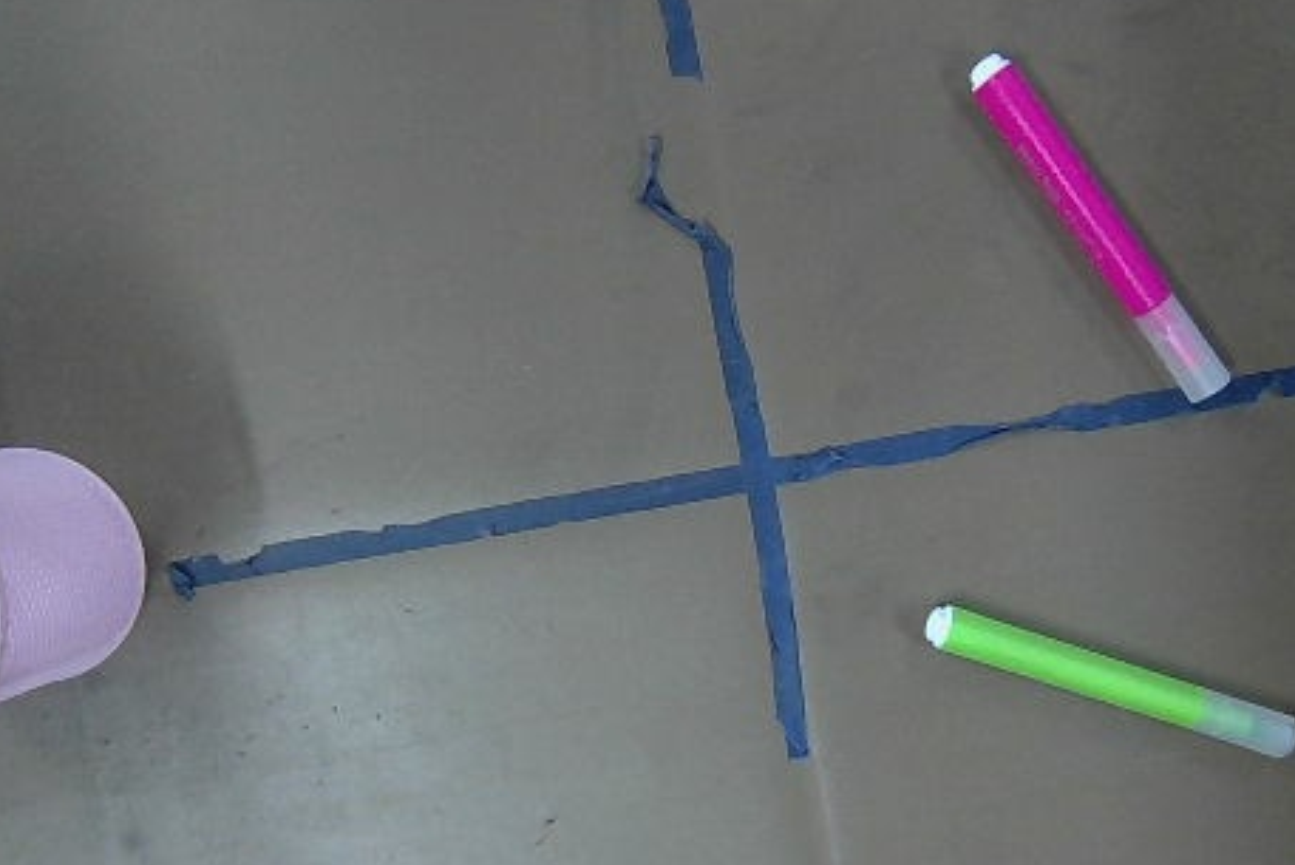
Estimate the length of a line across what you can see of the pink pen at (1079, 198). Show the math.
True size ≈ 13.4 cm
Opposite edges: (981, 60), (1215, 391)
Size in the image = √((1215 − 981)² + (391 − 60)²) = 405 px
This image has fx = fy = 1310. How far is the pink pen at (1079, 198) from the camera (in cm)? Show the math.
Distance = focal length × true size ÷ size in the image = 1310 × 13.4 ÷ 405 = 43.3 cm
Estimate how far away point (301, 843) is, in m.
0.470
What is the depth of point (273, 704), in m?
0.463
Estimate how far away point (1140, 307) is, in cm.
43.7
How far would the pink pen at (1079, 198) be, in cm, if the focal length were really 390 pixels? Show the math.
Distance = focal length × true size ÷ size in the image = 390 × 13.4 ÷ 405 = 12.9 cm
